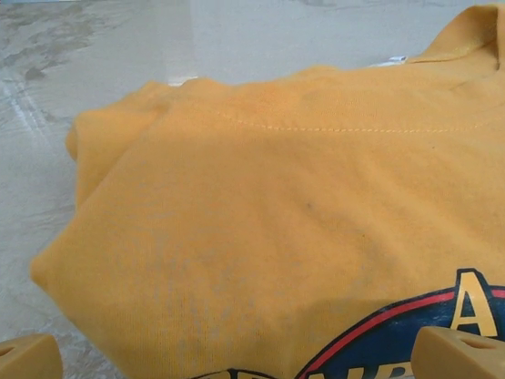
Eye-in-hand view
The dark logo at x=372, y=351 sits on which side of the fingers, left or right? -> right
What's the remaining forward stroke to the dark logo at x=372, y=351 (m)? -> 0.012
